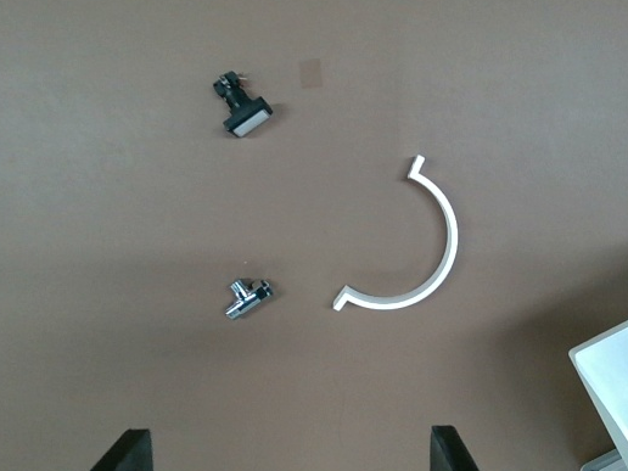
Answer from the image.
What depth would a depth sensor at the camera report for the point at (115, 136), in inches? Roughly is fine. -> 21
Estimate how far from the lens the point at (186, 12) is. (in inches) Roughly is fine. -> 21
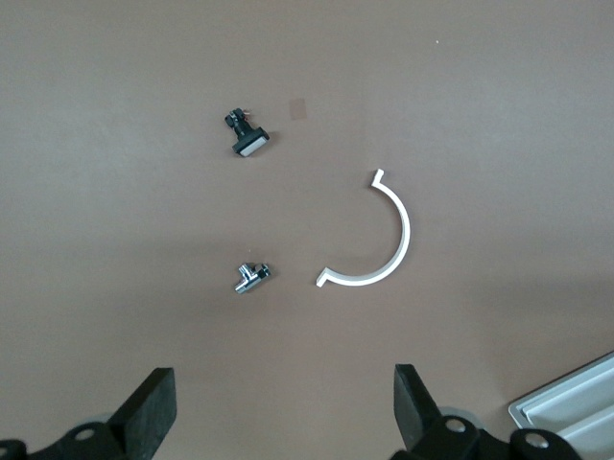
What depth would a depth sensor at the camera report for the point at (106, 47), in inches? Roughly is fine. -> 21
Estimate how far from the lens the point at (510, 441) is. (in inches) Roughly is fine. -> 4
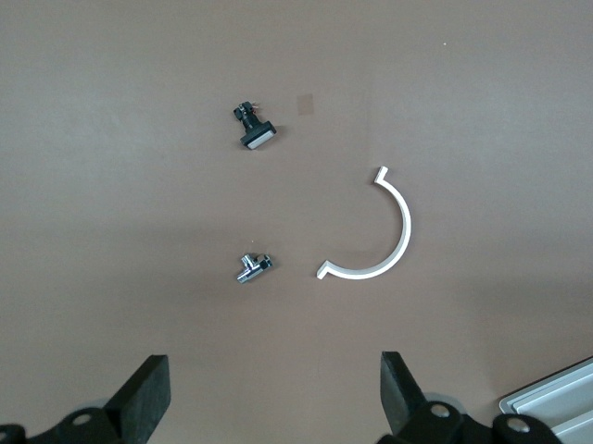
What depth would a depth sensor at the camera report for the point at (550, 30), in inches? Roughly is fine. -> 19
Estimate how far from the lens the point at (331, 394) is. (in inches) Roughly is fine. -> 24
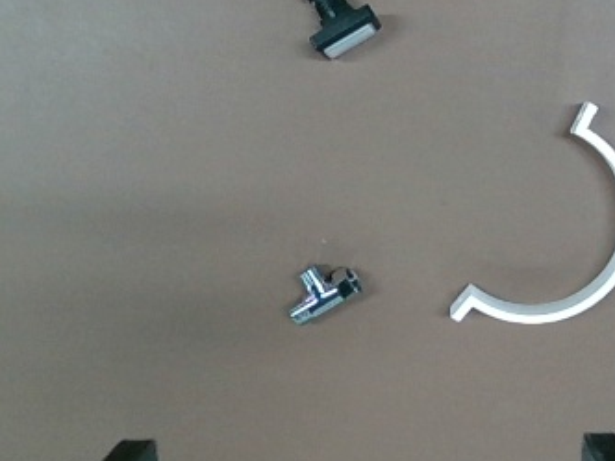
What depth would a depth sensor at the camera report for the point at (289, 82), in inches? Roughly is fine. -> 22
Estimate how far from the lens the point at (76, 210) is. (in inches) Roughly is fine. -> 24
